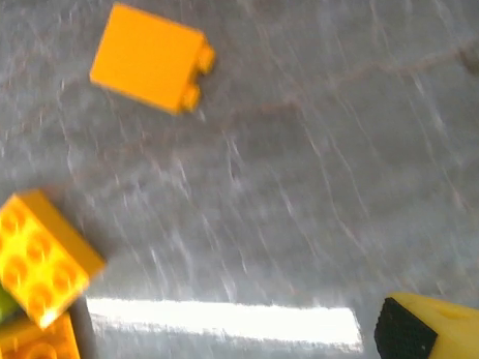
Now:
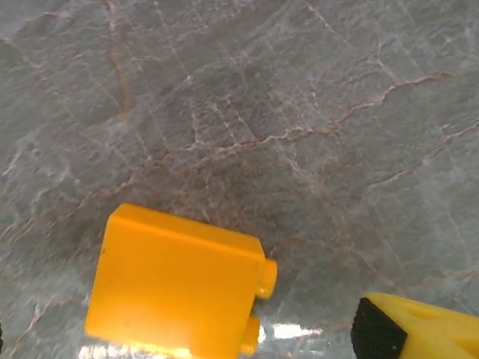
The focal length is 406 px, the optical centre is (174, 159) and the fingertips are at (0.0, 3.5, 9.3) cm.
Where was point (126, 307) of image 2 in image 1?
[116, 64]
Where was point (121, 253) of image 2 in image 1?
[118, 27]
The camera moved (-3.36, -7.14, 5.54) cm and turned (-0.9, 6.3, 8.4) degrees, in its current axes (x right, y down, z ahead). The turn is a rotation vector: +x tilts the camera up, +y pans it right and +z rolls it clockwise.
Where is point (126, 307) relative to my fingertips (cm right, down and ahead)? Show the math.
Same point in image 1: (116, 64)
Lens distortion: small
Without the rotation = (116, 64) rotated by (0.9, -6.3, -8.4) degrees = (55, 68)
Shift in y = 68 − 307 = -239 px
Pixels from centre = 68 − 159 = -91 px
Depth = (focal length × move down − pixels from centre × move ahead) ÷ shift = (406 × (-7.14) − (-91) × 5.54) ÷ (-239) = (-2898.84 − (-504.14)) ÷ (-239) = -2394.7 ÷ (-239) = 10.0 cm
Right of the camera = (x − centre x) × depth ÷ focal length = (126 − 174) × 10.0 ÷ 406 = -1.2 cm
Down from the camera = (y − centre y) × depth ÷ focal length = (307 − 159) × 10.0 ÷ 406 = 3.6 cm
From the fingertips = (right, down, depth) − fingertips = (-1.2, 3.6, 10.0) − (0.0, 3.5, 9.3) = (-1.2, 0.1, 0.7) cm
Is that point where the fingertips would close? maybe
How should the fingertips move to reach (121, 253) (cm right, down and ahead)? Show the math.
Same point in image 1: (118, 27)
Lens distortion: small
Without the rotation = (118, 27) rotated by (0.9, -6.3, -8.4) degrees = (51, 30)
Shift in y = 30 − 253 = -223 px
Pixels from centre = 30 − 159 = -129 px
Depth = (focal length × move down − pixels from centre × move ahead) ÷ shift = (406 × (-7.14) − (-129) × 5.54) ÷ (-223) = (-2898.84 − (-714.66)) ÷ (-223) = -2184.18 ÷ (-223) = 9.8 cm
Right of the camera = (x − centre x) × depth ÷ focal length = (121 − 174) × 9.8 ÷ 406 = -1.3 cm
Down from the camera = (y − centre y) × depth ÷ focal length = (253 − 159) × 9.8 ÷ 406 = 2.3 cm
From the fingertips = (right, down, depth) − fingertips = (-1.3, 2.3, 9.8) − (0.0, 3.5, 9.3) = (-1.3, -1.2, 0.5) cm
Is that point where the fingertips would close? maybe
